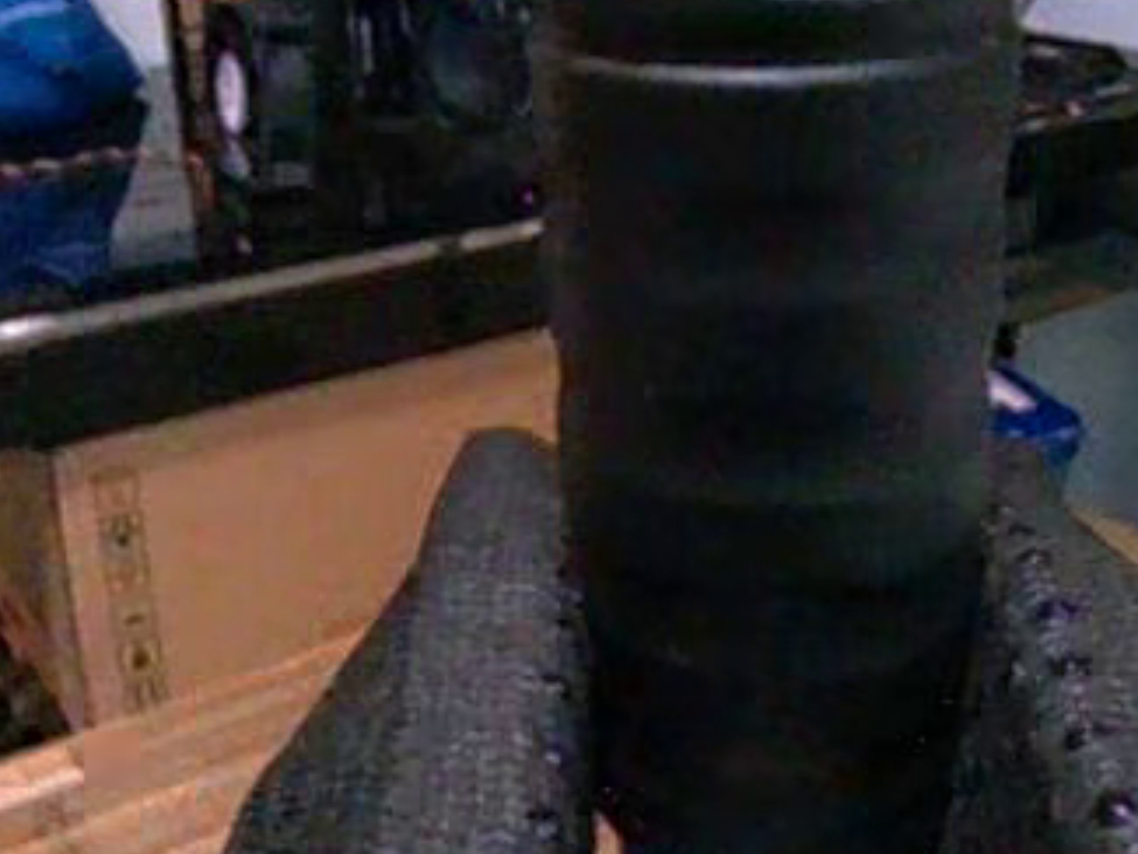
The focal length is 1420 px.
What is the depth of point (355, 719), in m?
0.070
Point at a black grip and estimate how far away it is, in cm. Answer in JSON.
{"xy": [772, 89], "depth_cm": 6.4}
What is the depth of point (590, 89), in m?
0.069
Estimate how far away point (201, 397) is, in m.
0.787
